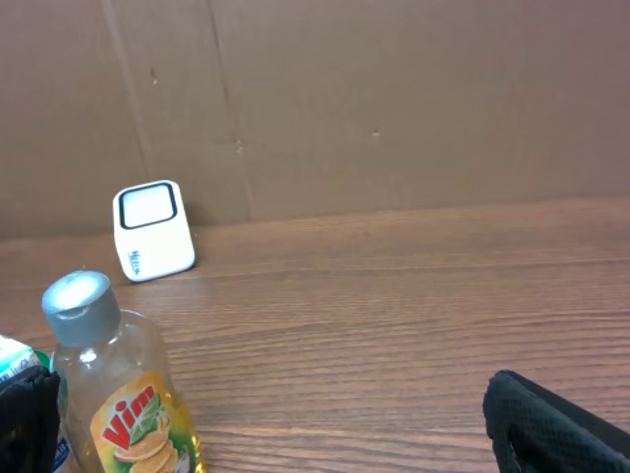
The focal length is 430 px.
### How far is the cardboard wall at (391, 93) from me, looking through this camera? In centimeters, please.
55.7 cm, roughly.

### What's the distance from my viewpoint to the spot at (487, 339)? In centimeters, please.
Around 36.7 cm.

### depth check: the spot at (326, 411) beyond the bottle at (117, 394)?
Yes.

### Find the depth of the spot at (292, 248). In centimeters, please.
55.3 cm or so.

